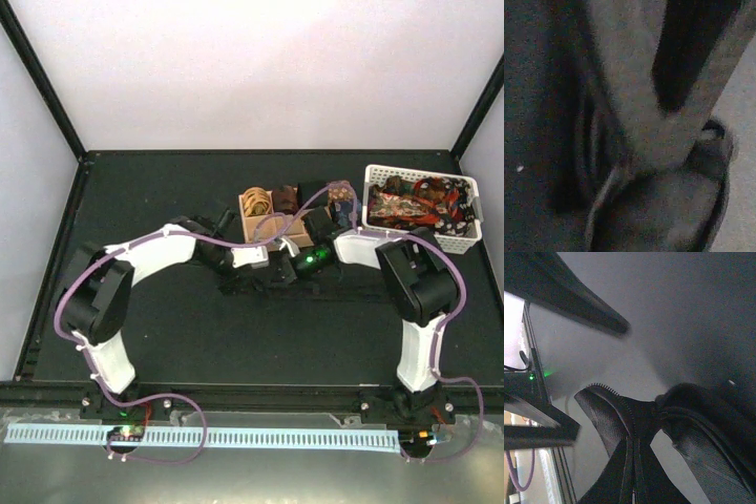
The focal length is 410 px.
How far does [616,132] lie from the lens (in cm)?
8.8

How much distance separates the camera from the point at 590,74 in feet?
0.26

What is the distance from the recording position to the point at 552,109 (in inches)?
5.92

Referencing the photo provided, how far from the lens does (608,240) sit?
10.0 cm

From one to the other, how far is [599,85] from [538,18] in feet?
0.29

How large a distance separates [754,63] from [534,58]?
8.7cm

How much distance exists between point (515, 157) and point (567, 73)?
37mm

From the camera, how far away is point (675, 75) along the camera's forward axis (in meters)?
0.09

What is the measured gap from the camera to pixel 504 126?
0.15m

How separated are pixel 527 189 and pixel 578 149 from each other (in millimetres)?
24

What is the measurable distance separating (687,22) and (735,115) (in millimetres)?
82

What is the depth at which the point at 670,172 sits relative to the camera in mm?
103

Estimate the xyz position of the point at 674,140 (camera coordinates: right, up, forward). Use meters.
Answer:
(0.010, -0.003, 0.094)

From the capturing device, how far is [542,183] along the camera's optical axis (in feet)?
0.48

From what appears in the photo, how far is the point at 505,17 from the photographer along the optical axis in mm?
153

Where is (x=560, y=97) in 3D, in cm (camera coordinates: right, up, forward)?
(-2.6, 1.1, 15.2)

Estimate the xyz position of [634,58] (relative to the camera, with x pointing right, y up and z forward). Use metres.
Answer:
(0.001, 0.012, 0.074)
